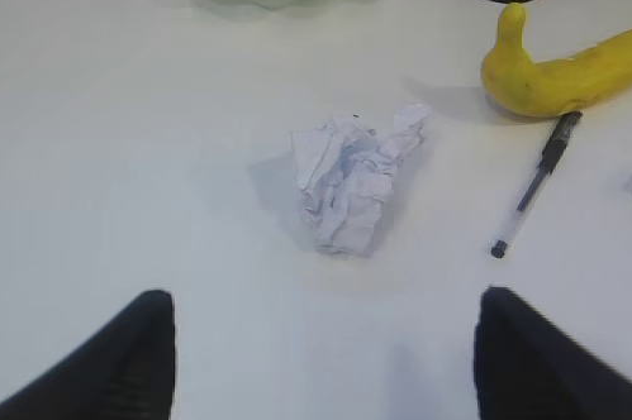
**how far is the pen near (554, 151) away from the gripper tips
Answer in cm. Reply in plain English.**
About 37.2cm from the pen near (554, 151).

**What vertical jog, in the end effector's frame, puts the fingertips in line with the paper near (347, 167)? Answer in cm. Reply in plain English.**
Move 6.6cm down.

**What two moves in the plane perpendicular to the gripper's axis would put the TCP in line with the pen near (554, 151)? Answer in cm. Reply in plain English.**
Move 16.8cm right and 7.6cm down.

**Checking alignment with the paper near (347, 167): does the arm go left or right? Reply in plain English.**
Hmm, right.

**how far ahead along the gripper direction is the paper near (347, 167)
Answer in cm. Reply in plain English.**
Approx. 26.3cm.

